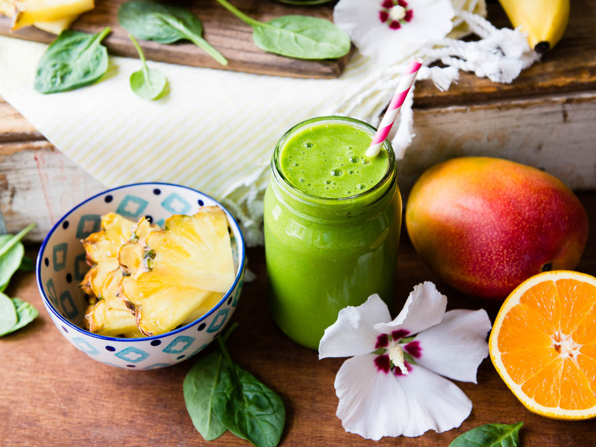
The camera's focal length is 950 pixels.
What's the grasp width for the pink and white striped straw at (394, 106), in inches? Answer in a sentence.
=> Edge to edge, the pink and white striped straw at (394, 106) spans 0.3 inches.
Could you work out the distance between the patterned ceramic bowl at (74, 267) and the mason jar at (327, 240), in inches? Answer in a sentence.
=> In the real scene, the patterned ceramic bowl at (74, 267) and the mason jar at (327, 240) are separated by 6.9 inches, point to point.
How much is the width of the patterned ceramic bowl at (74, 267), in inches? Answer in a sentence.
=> The span of the patterned ceramic bowl at (74, 267) from edge to edge is 4.8 inches.
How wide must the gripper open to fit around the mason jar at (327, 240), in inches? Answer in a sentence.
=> The breadth of the mason jar at (327, 240) is about 3.0 inches.
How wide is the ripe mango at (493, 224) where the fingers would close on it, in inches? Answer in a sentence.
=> The ripe mango at (493, 224) is roughly 3.3 inches across.
